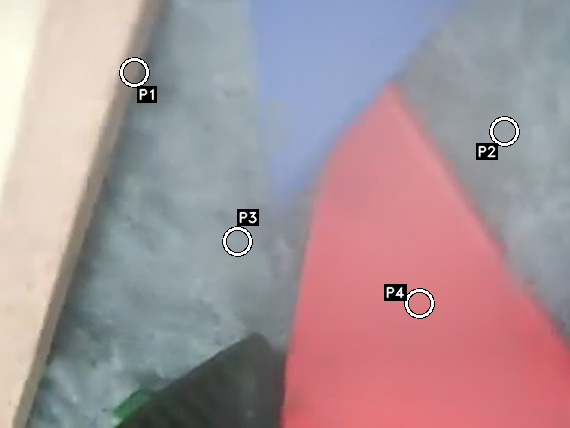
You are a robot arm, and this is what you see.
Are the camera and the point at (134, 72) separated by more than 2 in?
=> yes
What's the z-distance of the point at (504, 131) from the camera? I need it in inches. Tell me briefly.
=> The depth is 3.5 in.
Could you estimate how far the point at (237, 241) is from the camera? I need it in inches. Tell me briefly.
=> I'd estimate 4.0 in.
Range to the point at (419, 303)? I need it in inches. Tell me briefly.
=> Roughly 3.8 in.
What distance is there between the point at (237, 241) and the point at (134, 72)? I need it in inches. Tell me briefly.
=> Looks like 1.1 in.
